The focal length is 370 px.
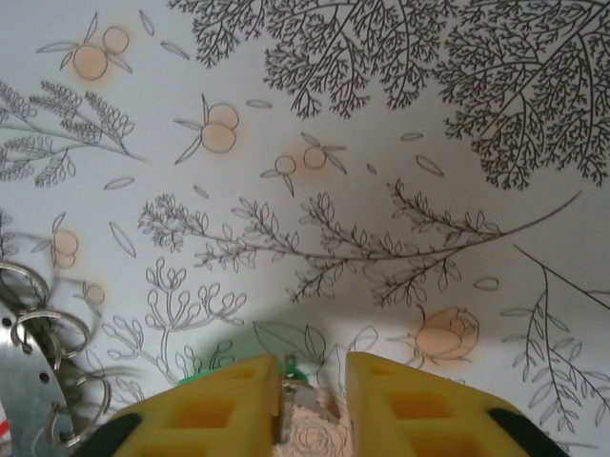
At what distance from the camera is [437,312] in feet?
0.37

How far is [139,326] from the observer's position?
12.8 cm

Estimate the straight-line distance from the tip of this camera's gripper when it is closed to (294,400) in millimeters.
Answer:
38

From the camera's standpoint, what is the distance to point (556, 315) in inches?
4.26

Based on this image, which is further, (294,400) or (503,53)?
(294,400)

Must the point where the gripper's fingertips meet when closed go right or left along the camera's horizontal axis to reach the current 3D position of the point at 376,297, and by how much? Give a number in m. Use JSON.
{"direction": "right", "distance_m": 0.020}

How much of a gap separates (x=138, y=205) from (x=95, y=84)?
0.132ft

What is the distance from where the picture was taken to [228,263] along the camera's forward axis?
4.71 inches

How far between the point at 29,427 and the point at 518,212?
18.1 centimetres

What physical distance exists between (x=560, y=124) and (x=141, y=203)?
12.7 cm

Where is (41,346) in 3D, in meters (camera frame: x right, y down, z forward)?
(-0.094, 0.042, 0.130)

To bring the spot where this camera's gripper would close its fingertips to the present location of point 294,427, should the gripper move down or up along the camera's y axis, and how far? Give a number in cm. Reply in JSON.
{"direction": "down", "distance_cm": 3.2}

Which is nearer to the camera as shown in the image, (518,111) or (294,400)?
(518,111)

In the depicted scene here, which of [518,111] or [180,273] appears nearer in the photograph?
[518,111]

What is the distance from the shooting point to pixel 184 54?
0.11 meters

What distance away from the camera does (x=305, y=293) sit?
118 millimetres

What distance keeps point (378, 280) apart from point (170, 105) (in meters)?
0.08

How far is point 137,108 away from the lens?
0.382ft

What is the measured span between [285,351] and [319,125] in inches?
2.86

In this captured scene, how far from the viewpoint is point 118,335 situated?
12.9cm

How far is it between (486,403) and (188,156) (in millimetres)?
101

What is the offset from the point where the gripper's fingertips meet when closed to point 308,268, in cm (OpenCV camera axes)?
(-0.1, -2.3, 2.3)

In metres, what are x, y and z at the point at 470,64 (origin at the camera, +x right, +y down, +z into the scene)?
(0.045, -0.045, 0.102)

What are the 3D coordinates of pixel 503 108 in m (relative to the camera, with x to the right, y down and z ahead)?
(0.054, -0.033, 0.102)

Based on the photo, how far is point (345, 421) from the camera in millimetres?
122
